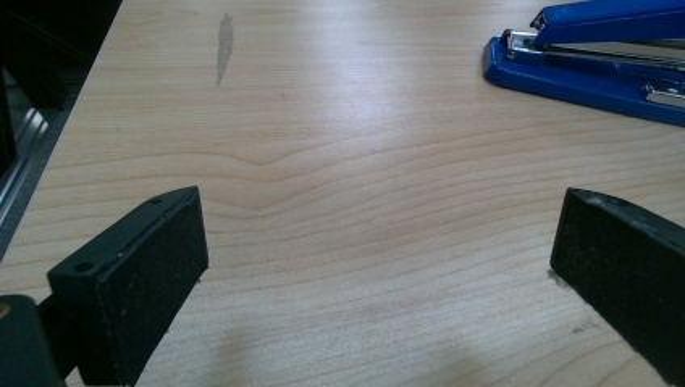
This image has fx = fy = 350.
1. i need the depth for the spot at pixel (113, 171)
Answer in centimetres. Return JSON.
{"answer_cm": 14}
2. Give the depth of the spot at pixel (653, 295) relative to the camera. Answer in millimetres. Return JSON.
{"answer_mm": 65}
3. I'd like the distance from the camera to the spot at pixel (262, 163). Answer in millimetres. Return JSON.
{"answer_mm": 153}
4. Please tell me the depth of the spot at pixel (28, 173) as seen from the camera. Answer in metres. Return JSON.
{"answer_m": 1.09}
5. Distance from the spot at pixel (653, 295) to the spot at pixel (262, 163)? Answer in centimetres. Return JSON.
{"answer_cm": 13}
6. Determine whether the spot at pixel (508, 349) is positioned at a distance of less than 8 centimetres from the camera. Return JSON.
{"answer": false}
